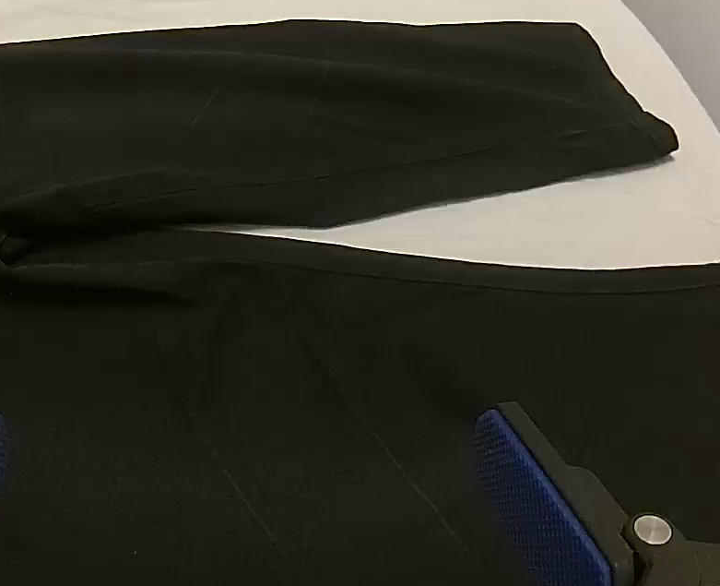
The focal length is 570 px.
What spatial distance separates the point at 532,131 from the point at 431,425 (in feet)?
0.875

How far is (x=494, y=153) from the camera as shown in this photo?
1.395ft

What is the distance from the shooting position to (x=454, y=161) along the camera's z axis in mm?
414

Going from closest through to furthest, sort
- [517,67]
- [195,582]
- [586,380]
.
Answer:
1. [195,582]
2. [586,380]
3. [517,67]

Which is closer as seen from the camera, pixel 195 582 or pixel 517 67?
pixel 195 582

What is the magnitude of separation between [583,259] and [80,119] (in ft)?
1.264

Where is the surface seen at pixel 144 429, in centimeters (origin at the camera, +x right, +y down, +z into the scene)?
(-10.9, 7.2, 27.3)

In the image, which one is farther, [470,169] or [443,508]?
[470,169]

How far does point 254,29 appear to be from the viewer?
1.533 feet

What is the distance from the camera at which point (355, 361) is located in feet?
1.045

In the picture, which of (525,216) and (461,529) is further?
(525,216)

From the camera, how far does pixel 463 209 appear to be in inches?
15.55

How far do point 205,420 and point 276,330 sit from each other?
0.215 feet

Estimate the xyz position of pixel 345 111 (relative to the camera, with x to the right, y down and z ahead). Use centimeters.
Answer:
(-0.9, -13.8, 42.0)

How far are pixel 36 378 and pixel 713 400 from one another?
436 mm

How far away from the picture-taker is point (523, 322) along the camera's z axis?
35.2cm

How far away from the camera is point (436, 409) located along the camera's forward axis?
31.4 centimetres

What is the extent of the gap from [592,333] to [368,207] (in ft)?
0.568

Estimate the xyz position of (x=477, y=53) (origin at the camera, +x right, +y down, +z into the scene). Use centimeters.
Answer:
(11.6, -21.7, 49.1)

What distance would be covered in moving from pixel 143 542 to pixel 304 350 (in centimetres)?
13.6

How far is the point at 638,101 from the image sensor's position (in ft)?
1.689

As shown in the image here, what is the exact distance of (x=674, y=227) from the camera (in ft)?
1.400

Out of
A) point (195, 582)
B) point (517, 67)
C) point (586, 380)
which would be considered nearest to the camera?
point (195, 582)
